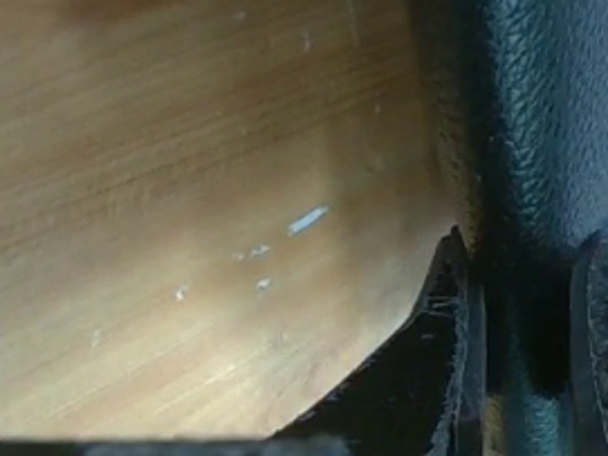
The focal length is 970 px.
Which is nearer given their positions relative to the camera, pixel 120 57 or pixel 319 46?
pixel 120 57

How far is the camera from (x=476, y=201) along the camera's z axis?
0.422 ft

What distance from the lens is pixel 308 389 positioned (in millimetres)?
201

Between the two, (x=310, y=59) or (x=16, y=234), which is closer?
(x=16, y=234)

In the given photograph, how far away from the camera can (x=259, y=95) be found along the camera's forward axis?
155 mm

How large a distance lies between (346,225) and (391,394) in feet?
0.322

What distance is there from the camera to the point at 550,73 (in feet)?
0.384

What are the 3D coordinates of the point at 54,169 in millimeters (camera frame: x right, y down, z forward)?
(-31, -8, 136)

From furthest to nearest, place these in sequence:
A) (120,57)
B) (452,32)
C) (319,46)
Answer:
(319,46) > (120,57) > (452,32)

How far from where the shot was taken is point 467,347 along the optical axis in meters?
0.101

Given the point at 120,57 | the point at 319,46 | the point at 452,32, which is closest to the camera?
the point at 452,32

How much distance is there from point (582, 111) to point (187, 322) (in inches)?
2.93

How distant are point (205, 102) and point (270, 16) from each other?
0.016 metres

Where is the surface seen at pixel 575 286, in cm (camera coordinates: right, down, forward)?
(3.3, 0.7, 11.6)

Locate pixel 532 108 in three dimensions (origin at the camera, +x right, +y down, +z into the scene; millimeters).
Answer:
(28, -15, 118)

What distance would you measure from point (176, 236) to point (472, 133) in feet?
0.179

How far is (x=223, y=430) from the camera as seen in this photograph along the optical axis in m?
0.187

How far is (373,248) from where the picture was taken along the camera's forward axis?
19.6 cm

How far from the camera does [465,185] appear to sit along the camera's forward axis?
0.128m

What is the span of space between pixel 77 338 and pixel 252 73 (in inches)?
1.79

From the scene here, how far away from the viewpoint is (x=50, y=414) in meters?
0.155

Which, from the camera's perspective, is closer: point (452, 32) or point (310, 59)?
point (452, 32)

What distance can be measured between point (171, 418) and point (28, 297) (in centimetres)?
4.3
